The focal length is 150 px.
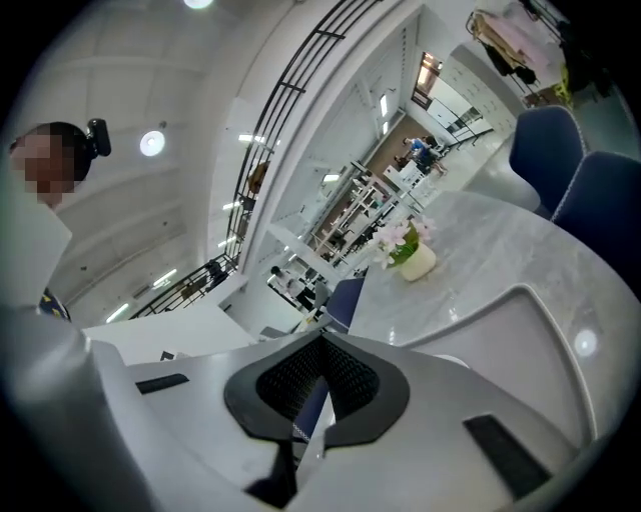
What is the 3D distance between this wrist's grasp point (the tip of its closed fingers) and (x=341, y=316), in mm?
671

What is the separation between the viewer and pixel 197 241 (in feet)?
16.635

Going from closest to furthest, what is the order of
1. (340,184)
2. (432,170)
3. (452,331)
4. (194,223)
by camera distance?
(452,331) < (340,184) < (432,170) < (194,223)

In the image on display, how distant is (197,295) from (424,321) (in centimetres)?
533.2

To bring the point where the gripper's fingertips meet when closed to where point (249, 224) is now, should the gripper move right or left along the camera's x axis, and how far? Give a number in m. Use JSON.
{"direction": "left", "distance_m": 1.683}

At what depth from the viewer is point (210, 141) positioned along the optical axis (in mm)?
2724

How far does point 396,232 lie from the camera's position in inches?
15.76

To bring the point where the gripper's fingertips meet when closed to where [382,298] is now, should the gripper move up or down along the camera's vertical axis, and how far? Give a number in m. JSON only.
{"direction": "down", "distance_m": 0.098}

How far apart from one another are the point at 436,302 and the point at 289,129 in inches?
112.81

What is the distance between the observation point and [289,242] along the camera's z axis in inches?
127.58

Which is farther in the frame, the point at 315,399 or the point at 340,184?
the point at 340,184

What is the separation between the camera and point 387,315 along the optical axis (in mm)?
451

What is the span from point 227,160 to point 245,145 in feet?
2.614

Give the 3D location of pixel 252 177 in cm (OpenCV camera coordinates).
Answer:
(-158.3, -186.6, 303.6)

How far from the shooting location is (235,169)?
176.62 inches

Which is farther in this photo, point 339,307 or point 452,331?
point 339,307

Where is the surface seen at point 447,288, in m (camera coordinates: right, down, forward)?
(0.305, 0.072, 0.308)

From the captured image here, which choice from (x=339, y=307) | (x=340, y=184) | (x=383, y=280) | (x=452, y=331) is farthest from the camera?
(x=340, y=184)

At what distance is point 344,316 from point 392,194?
208.8 centimetres

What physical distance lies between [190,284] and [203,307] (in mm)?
2107

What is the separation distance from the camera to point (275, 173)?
2482 mm

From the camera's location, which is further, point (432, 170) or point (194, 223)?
point (194, 223)

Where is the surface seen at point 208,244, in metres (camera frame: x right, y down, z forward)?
(-4.963, -0.649, 5.721)

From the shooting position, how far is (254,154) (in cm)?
262.5

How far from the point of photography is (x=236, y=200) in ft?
12.333

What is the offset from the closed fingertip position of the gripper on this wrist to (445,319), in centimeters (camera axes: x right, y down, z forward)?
(26.7, 7.5, 15.1)

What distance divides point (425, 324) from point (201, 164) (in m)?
5.321
